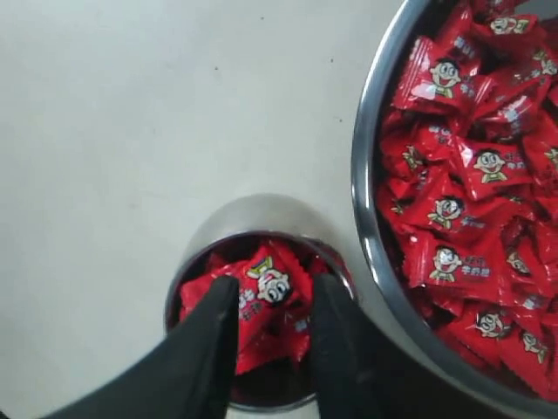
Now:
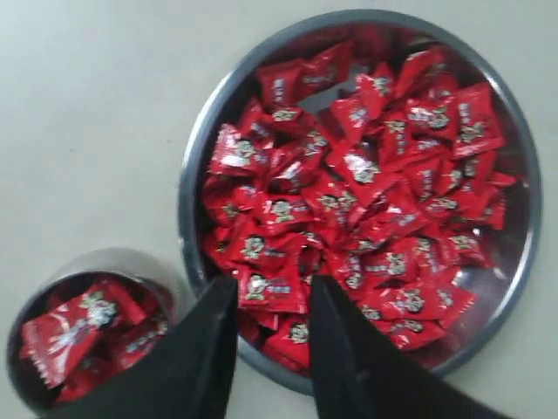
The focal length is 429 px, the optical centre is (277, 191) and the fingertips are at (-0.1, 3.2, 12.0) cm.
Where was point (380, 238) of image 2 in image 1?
out of view
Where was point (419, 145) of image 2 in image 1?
out of view
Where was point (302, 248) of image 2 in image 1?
[510, 219]
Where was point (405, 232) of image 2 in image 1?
out of view
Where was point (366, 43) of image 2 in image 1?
out of view
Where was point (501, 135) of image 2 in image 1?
out of view
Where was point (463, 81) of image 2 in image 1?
out of view
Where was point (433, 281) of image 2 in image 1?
out of view
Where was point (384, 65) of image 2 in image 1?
out of view
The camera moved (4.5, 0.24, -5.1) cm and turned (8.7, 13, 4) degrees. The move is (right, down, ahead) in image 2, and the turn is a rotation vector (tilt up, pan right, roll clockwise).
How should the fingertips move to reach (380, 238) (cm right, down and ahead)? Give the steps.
Same point in image 1: out of view, so can't triangulate
Depth ≈ 27.2 cm
Right of the camera = (x − centre x) × depth / focal length = (380 − 277) × 27.2 / 429 = 6.5 cm
Down from the camera = (y − centre y) × depth / focal length = (238 − 191) × 27.2 / 429 = 3.0 cm
From the fingertips = (right, down, depth) − fingertips = (6.5, 3.0, 27.2) − (-0.1, 3.2, 12.0) = (6.6, -0.2, 15.2) cm
Between the fingers? no
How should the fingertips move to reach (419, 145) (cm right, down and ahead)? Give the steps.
Same point in image 1: out of view, so can't triangulate
Depth ≈ 29.1 cm
Right of the camera = (x − centre x) × depth / focal length = (419 − 277) × 29.1 / 429 = 9.6 cm
Down from the camera = (y − centre y) × depth / focal length = (145 − 191) × 29.1 / 429 = -3.1 cm
From the fingertips = (right, down, depth) − fingertips = (9.6, -3.1, 29.1) − (-0.1, 3.2, 12.0) = (9.7, -6.3, 17.1) cm
Between the fingers? no
